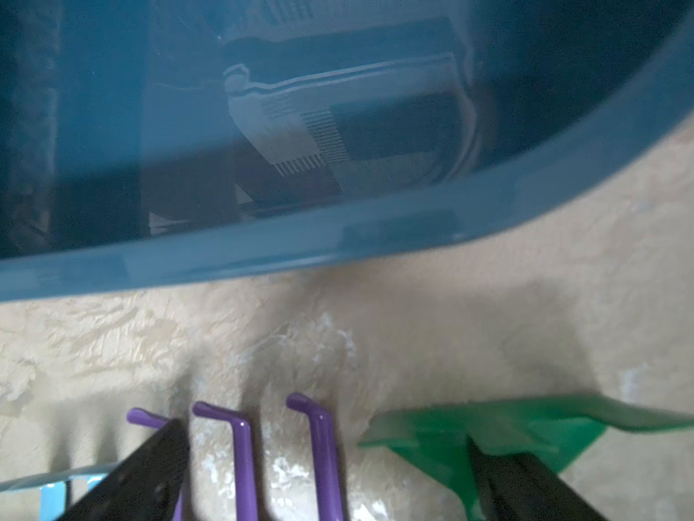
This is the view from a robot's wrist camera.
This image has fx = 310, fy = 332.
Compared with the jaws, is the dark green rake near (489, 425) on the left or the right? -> right
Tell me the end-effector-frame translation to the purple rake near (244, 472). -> left 1.3 in, down 1.1 in, forward 0.4 in
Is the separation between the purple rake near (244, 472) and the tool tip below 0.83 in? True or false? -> false
